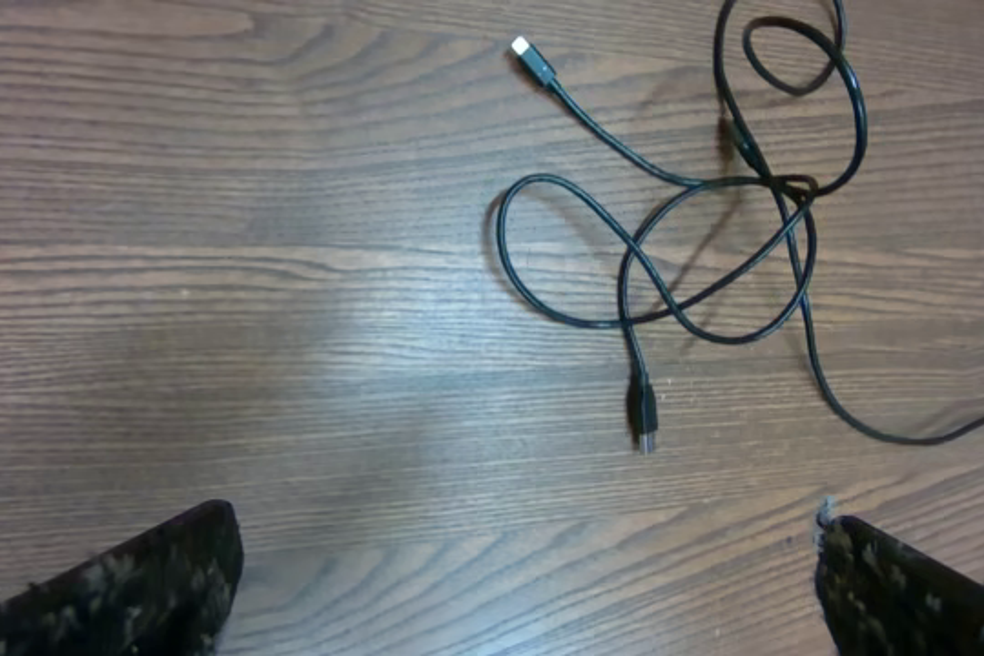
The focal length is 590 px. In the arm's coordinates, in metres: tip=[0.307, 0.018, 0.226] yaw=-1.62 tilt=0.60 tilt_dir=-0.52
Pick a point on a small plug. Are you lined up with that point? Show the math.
Small plug: at (642, 399)
Going straight down, the gripper lands at: (405, 417)
Offset right in the picture ≈ 0.139 m
Offset up in the picture ≈ 0.009 m
Picture right, in the arm's axes = (cos(yaw), sin(yaw)) = (cos(-1.62), sin(-1.62)) = (-0.049, -0.999)
Picture up, in the arm's axes = (-sin(yaw), cos(yaw)) = (0.999, -0.049)
Move = offset right × picture right + offset up × picture up = 0.139 × (-0.049, -0.999) + 0.009 × (0.999, -0.049) = (0.002, -0.139) m
Target = tip + move = (0.307, 0.018) + (0.002, -0.139) = (0.309, -0.121) m
Length of the move = √(0.002² + (-0.139)²) = 0.139 m
Lined up (within 0.02 m)? 0.139 ≥ 0.02, so no
